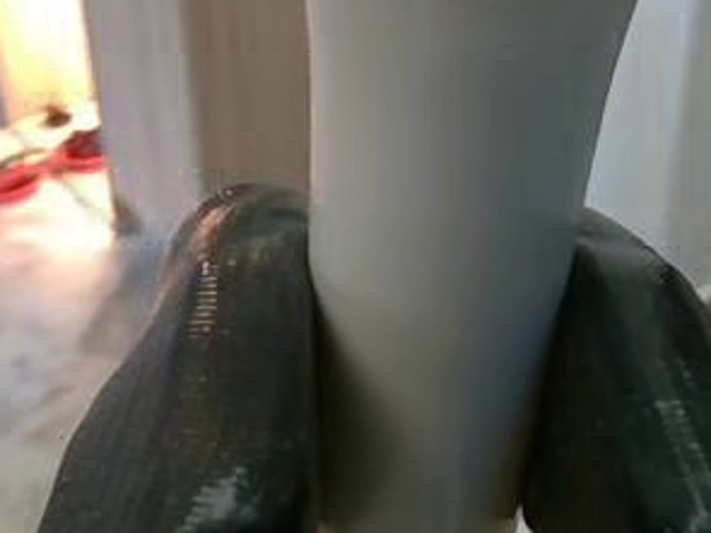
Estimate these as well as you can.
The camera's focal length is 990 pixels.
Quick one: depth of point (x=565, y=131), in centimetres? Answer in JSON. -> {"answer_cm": 6.9}
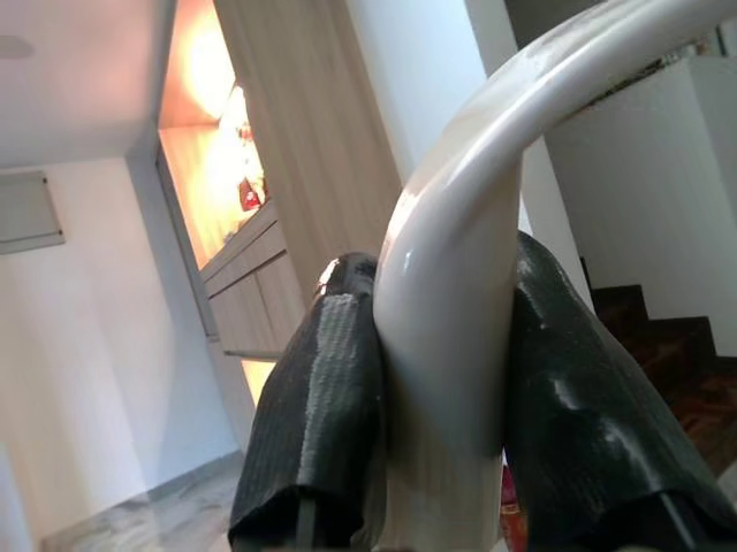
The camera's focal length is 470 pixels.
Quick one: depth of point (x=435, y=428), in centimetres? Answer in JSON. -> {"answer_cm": 7.0}
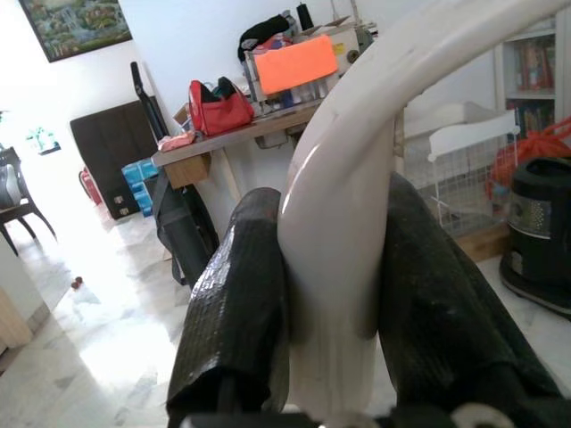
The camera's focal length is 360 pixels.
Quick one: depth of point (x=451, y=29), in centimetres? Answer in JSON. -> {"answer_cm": 7.3}
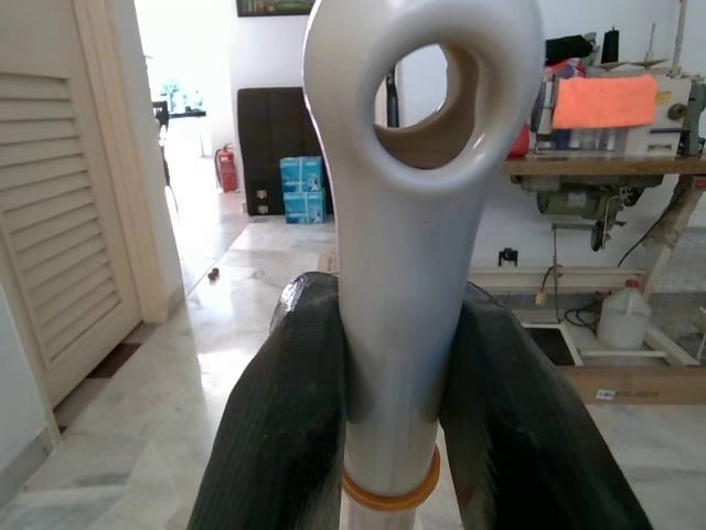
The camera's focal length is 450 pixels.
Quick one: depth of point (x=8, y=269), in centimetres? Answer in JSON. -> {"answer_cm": 103.3}
